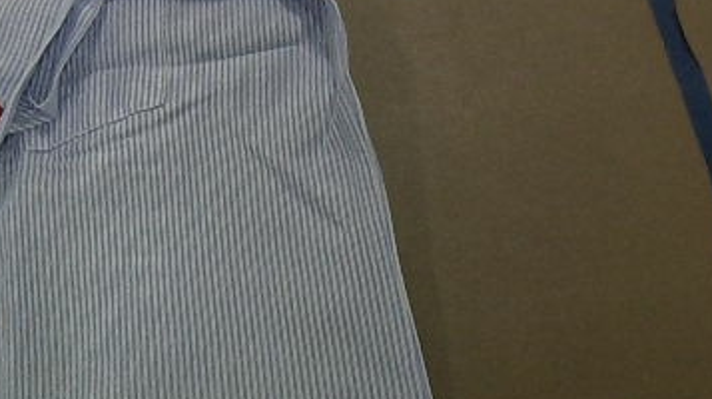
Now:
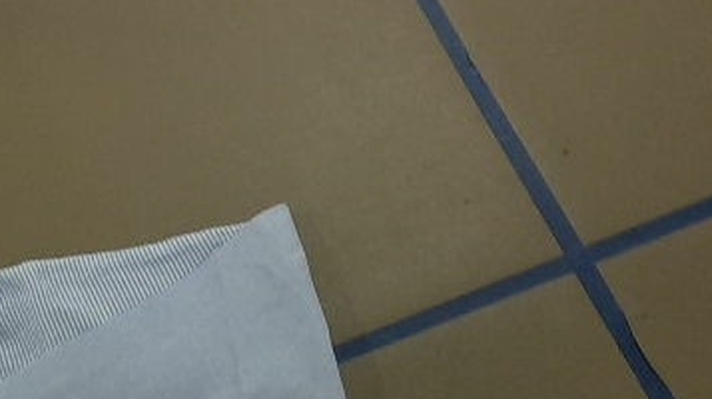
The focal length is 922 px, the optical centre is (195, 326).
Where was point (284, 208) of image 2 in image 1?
out of view
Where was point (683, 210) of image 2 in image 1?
out of view
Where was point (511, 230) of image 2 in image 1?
out of view
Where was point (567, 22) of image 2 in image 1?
out of view
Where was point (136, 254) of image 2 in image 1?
out of view
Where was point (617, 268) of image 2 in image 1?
out of view
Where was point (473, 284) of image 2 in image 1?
out of view
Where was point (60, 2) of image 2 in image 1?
out of view
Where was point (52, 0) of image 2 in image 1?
out of view
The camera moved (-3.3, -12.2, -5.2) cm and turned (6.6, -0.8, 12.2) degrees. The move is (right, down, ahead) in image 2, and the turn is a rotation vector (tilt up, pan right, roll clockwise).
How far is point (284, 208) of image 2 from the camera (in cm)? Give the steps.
Same point in image 1: out of view, so can't triangulate
Depth ≈ 48.3 cm
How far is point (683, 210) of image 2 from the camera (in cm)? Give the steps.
Same point in image 1: out of view, so can't triangulate
Depth ≈ 43.6 cm
